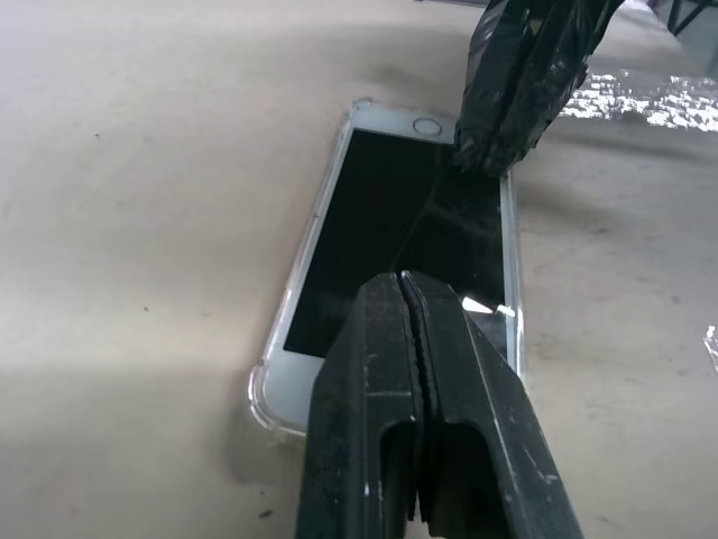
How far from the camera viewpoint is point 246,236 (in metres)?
0.123

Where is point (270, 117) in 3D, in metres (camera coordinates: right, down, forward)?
(-0.032, -0.056, 0.160)

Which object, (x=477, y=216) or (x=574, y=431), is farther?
(x=477, y=216)

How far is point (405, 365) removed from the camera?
64 millimetres

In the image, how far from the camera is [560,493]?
0.170 ft

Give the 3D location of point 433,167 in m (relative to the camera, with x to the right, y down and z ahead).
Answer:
(0.024, -0.033, 0.143)

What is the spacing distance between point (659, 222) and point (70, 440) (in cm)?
16.8

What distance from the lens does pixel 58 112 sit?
153mm

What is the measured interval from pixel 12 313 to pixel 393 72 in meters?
0.157

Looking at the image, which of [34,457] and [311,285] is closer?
[34,457]

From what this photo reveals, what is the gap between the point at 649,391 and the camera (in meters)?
0.100

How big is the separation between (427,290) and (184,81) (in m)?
0.144

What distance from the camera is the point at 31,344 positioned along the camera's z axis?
100 mm

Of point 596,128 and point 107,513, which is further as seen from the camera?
point 596,128

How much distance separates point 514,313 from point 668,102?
143 millimetres

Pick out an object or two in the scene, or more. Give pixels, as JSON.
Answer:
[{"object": "clear plastic phone case", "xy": [259, 393]}]

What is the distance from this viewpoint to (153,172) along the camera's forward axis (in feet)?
0.454

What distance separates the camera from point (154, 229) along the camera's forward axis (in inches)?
4.88
